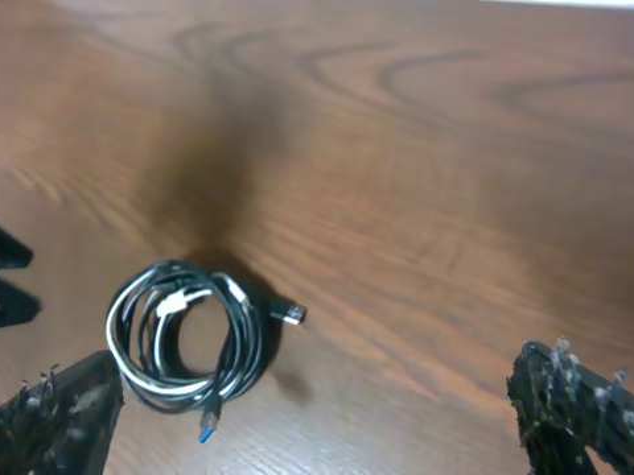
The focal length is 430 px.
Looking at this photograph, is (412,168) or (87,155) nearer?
(412,168)

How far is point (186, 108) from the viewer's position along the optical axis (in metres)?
0.480

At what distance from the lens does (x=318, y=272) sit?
348 millimetres

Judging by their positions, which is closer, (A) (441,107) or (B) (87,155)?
(A) (441,107)

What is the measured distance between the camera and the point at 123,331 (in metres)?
0.351

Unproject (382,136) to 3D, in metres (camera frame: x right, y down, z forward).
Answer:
(0.057, -0.089, 0.380)

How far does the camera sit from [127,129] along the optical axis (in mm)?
501

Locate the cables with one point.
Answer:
[241, 338]

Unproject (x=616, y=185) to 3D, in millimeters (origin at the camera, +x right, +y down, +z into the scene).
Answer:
(208, -36, 301)

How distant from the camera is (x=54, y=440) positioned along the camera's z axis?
0.254 feet

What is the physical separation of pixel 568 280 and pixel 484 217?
7.0cm

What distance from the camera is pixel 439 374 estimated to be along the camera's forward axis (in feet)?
0.953

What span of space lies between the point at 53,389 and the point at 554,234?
1.022ft

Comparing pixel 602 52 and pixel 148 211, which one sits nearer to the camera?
pixel 602 52

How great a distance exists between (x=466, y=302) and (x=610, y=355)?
88 millimetres

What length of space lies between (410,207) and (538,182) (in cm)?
9.4

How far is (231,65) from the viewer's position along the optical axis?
484 mm

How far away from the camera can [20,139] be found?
0.570 metres
